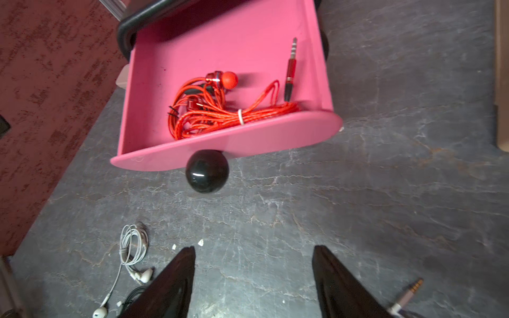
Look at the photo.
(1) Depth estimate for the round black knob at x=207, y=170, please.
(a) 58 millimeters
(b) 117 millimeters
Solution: b
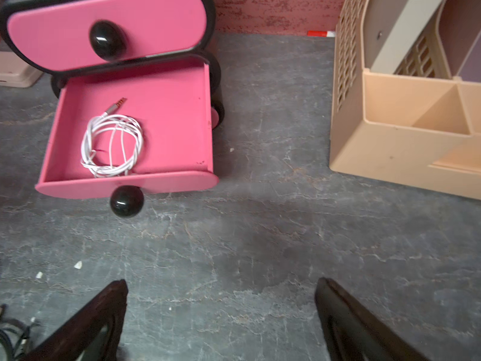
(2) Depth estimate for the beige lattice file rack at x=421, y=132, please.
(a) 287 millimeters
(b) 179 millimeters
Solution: b
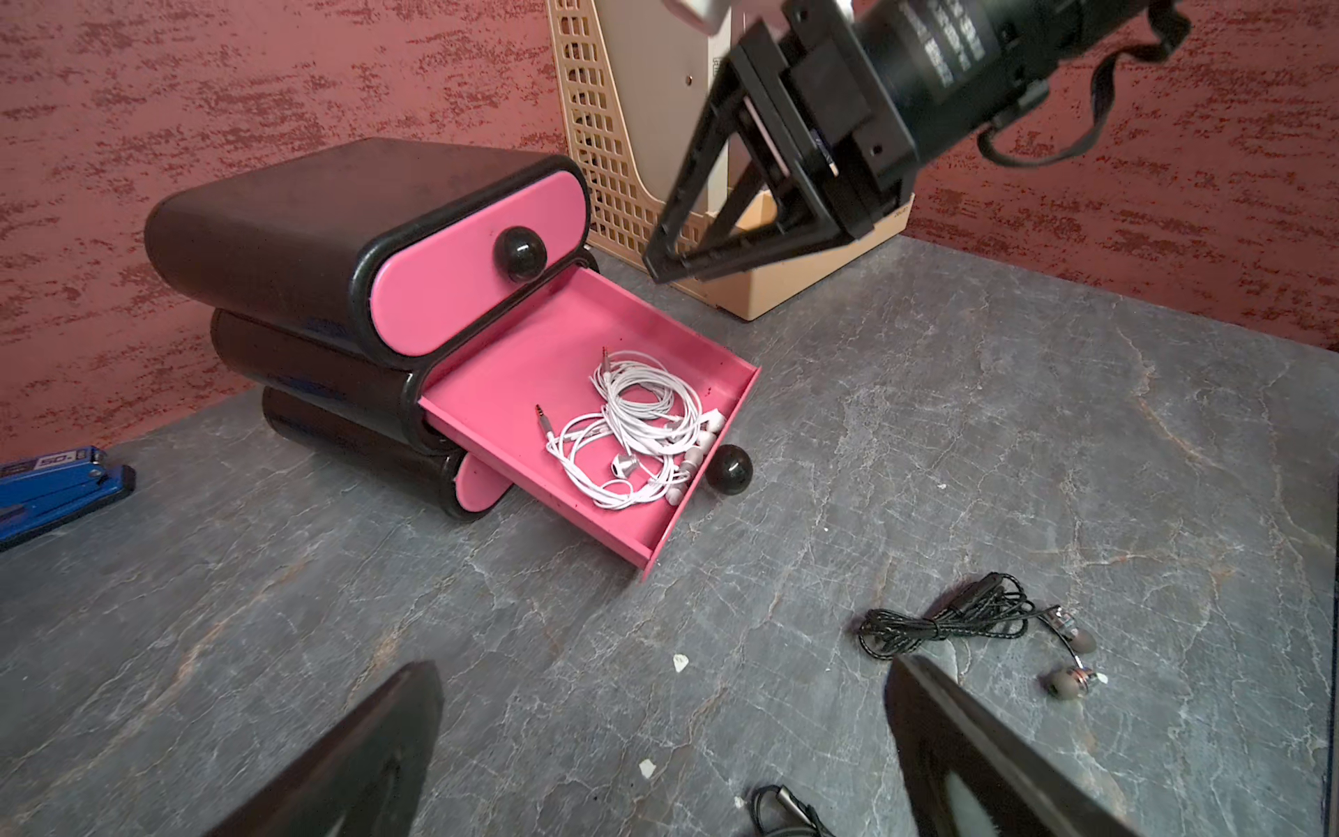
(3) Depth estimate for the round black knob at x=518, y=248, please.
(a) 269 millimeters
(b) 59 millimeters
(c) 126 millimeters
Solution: a
